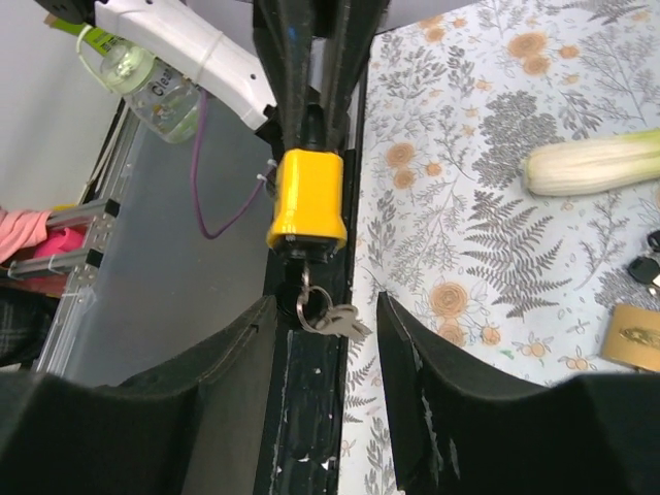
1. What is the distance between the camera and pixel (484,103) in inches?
20.6
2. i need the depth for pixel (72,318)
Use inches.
28.3
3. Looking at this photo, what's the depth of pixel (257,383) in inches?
4.3
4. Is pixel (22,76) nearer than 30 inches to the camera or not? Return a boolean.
False
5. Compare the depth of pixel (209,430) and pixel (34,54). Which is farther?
pixel (34,54)
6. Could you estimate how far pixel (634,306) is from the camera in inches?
13.7
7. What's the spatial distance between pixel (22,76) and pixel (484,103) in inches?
94.8
